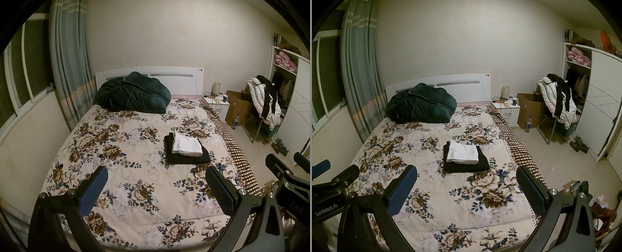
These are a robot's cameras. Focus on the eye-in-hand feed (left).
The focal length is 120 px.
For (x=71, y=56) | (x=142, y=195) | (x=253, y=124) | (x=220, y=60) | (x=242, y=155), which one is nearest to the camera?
(x=142, y=195)

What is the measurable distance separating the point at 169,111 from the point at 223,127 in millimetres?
639

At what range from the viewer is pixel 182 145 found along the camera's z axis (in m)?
0.82

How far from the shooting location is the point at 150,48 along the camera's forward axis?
4.791 feet

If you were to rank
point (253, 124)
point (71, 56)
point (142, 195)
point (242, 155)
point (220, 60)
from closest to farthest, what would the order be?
point (142, 195) < point (242, 155) < point (71, 56) < point (220, 60) < point (253, 124)

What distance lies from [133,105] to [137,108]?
63 mm

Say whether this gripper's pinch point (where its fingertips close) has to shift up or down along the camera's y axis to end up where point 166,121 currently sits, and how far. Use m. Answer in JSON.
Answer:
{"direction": "up", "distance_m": 0.132}

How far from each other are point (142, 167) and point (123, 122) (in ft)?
1.90

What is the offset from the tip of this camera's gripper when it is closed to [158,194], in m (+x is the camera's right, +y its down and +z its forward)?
(0.021, 0.354, 0.522)

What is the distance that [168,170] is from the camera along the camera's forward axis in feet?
2.57

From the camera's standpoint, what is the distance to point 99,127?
1.14 meters

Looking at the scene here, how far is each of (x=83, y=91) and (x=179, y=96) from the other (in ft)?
4.81

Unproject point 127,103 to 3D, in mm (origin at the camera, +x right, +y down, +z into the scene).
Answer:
(-318, -314, 1315)

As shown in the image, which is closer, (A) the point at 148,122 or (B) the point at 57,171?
(B) the point at 57,171

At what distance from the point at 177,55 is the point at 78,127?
65.62 inches

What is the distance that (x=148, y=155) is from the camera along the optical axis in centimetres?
87.1

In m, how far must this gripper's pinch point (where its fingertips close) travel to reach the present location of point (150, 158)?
0.74

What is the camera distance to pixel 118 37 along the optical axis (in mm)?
1323

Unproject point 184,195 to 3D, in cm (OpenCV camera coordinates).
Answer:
(18.0, 39.4, 64.2)

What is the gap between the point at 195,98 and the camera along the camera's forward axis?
1.69 metres

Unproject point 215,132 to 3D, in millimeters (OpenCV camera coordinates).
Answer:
(614, 12, 1092)

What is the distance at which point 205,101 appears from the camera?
5.226 feet

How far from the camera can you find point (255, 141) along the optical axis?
1.63 m

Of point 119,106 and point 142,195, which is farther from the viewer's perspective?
point 119,106

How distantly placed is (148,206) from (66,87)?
1.50 metres

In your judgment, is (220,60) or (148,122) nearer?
(148,122)

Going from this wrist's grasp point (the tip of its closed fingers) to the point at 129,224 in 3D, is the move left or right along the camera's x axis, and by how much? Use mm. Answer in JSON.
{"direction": "left", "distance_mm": 147}
